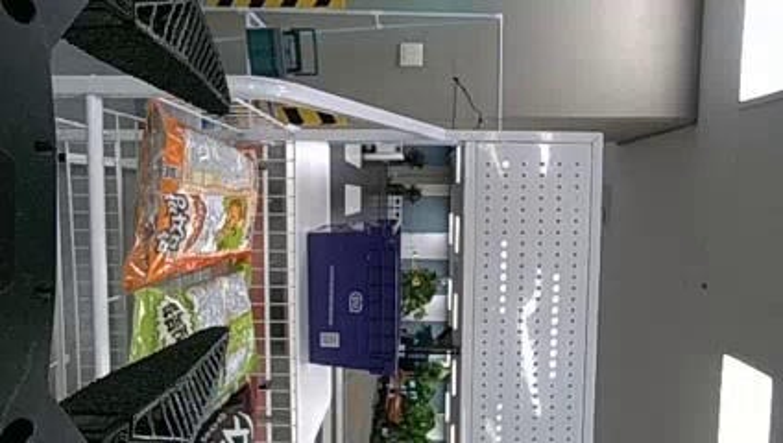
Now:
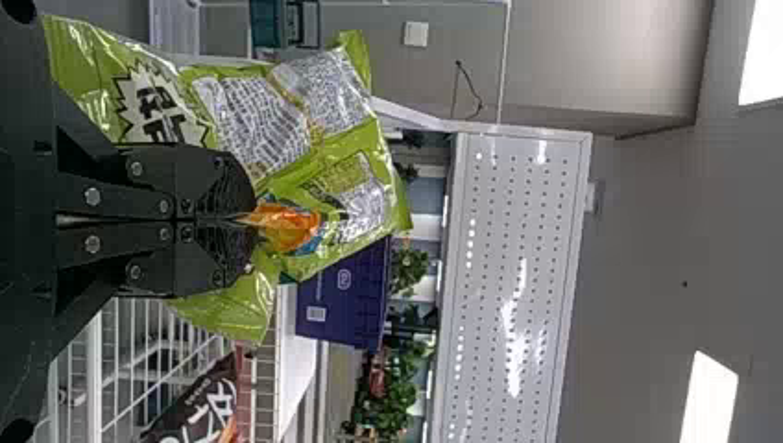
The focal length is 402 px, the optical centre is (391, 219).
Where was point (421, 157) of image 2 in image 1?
[424, 176]
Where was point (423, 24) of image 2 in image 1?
[418, 45]
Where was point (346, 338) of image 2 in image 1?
[361, 363]
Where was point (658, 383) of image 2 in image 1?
[687, 390]
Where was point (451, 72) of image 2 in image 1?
[449, 88]
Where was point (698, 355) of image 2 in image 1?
[726, 359]
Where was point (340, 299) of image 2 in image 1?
[353, 322]
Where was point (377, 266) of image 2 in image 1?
[389, 287]
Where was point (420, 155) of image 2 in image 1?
[422, 175]
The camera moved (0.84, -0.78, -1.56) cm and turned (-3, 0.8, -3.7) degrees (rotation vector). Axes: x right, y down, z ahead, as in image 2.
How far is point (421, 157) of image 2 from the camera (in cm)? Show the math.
In image 1: (424, 176)
Lens distortion: small
With the camera's turn undone = (424, 176) rotated by (3, -0.8, 3.7) degrees = (422, 157)
Parallax in x = 422 − 421 = 1 px, too small to triangulate
Estimated depth ≈ 1140.2 cm
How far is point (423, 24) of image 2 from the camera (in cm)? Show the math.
In image 1: (418, 45)
Lens distortion: small
With the camera's turn undone = (418, 45) rotated by (3, -0.8, 3.7) degrees = (425, 22)
Parallax in x = 425 − 423 = 2 px, too small to triangulate
Estimated depth ≈ 210.2 cm
